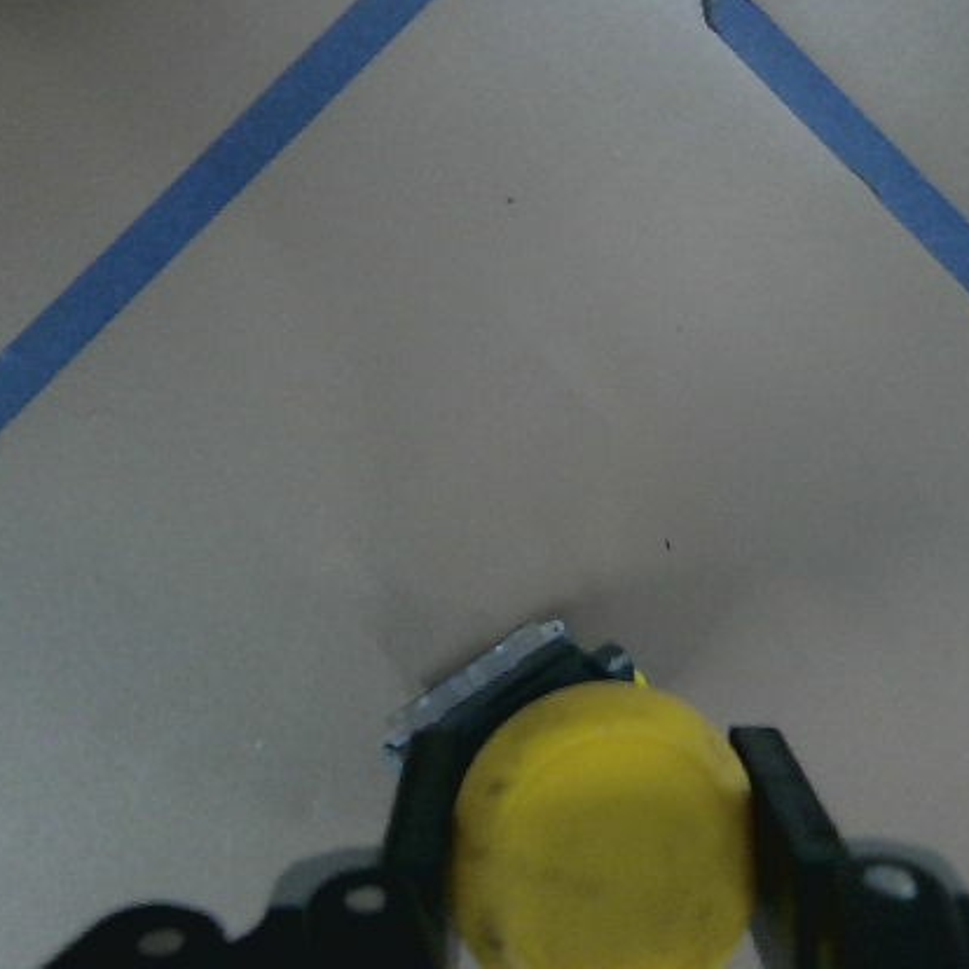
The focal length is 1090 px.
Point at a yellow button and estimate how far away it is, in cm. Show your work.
Position in the image: (605, 806)
Opposite edges: (457, 825), (750, 825)
Size in pixels = 750 - 457 = 293 px
Real size ≈ 3.6 cm
Depth = focal length · real size / size in pixels = 1090 · 3.6 / 293 = 13.4 cm
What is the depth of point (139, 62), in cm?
20.7
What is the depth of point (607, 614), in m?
0.211
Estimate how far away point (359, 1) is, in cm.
21.0
